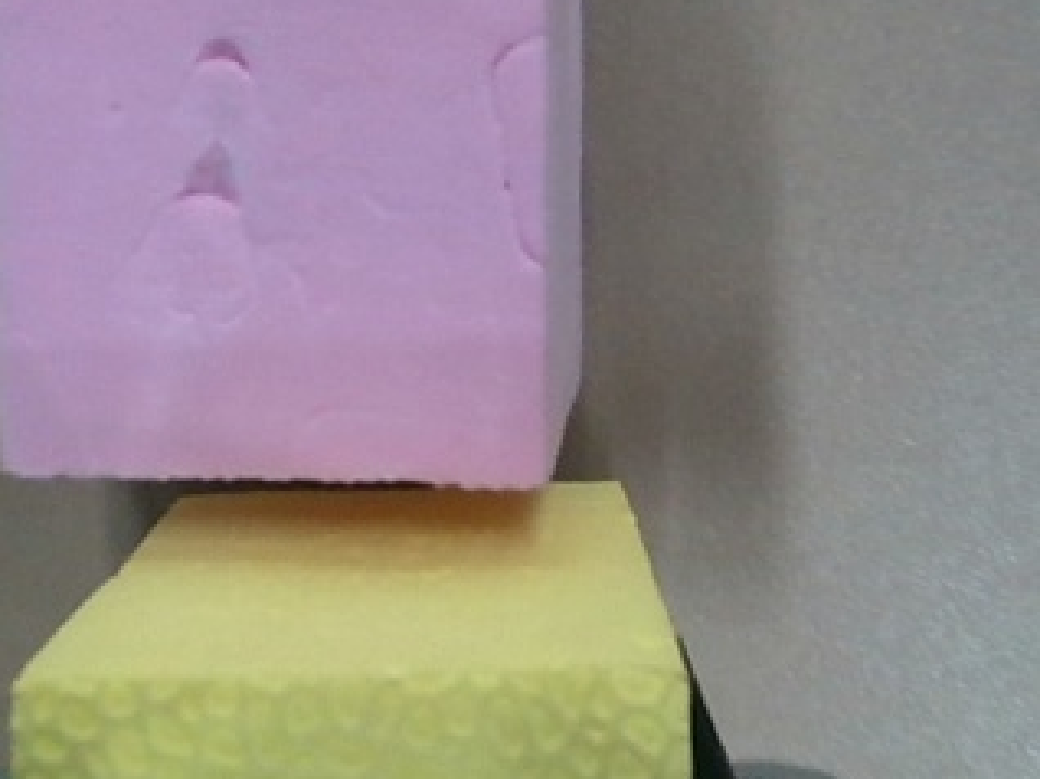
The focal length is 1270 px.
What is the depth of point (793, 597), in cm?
18.2
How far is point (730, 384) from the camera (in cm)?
18.2
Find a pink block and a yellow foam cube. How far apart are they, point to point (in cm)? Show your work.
Pink block: at (286, 119), depth ~ 12.6 cm
Yellow foam cube: at (351, 751), depth ~ 11.0 cm
Difference across the image ~ 5.7 cm
Depth difference = 12.6 - 11.0 = 1.6 cm
Distance = sqrt(difference across the image**2 + depth difference**2) = sqrt(5.7**2 + 1.6**2) = 5.9 cm
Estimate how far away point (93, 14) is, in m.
0.125
